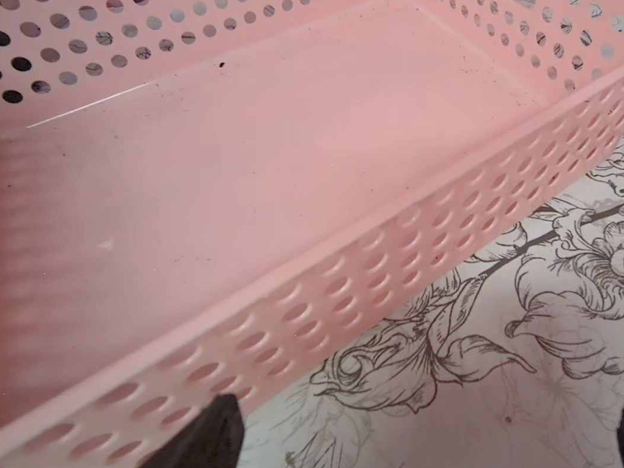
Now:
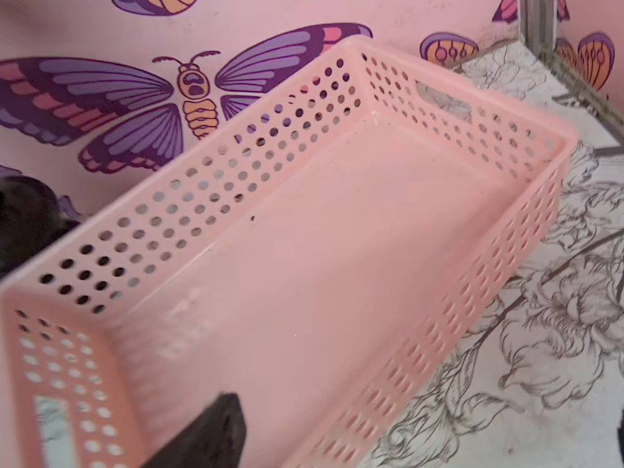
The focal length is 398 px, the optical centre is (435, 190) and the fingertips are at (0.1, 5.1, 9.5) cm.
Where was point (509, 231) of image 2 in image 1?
[551, 139]
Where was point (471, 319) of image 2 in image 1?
[480, 240]
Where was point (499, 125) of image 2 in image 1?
[574, 8]
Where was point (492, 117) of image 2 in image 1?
out of view
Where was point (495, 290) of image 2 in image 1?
[519, 214]
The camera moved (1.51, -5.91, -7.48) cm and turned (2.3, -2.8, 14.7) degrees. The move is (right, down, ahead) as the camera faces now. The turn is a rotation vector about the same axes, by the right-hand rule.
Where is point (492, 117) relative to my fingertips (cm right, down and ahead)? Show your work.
In image 1: out of view, so can't triangulate
Estimated depth ≈ 30.1 cm
Right of the camera ≈ 4.3 cm
Down from the camera ≈ -5.2 cm
From the fingertips = (right, down, depth) - fingertips = (4.3, -5.2, 30.1) - (0.1, 5.1, 9.5) = (4.2, -10.3, 20.6) cm
Between the fingers? no
